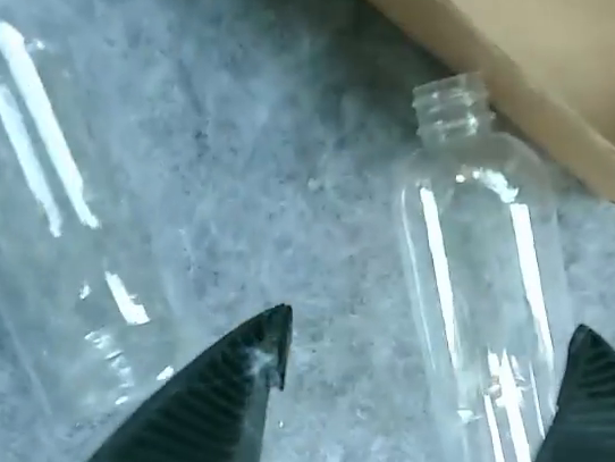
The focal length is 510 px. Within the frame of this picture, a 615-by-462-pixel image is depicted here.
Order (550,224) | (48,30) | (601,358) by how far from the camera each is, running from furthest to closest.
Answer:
(550,224) → (48,30) → (601,358)

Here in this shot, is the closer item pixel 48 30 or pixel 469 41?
pixel 469 41

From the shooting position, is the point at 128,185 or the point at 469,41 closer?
the point at 469,41

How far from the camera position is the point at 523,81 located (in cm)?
11.4

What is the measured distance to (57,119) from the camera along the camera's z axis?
0.14m

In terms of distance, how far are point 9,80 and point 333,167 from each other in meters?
0.09

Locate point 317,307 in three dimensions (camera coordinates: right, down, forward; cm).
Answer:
(0.3, 2.3, 15.8)

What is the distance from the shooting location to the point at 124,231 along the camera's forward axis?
0.489ft

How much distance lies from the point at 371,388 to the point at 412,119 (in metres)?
0.09

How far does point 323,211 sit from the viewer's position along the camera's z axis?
153 mm

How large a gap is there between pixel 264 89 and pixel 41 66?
0.06 metres

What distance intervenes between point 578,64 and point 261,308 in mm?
120

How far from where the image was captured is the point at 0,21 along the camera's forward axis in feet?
0.45

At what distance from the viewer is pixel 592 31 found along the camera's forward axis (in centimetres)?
14.7

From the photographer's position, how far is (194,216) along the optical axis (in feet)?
0.49

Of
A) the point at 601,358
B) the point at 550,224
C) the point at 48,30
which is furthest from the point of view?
the point at 550,224

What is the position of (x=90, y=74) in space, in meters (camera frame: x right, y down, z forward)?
(-0.058, -0.042, 0.141)

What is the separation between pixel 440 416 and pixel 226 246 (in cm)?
9.0

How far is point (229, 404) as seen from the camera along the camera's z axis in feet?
0.31

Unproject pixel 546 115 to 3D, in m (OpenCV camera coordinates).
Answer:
(0.059, -0.029, 0.124)

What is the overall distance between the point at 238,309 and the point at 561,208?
0.346ft

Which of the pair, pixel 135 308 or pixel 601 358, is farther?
pixel 135 308

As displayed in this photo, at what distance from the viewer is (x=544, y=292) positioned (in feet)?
0.53
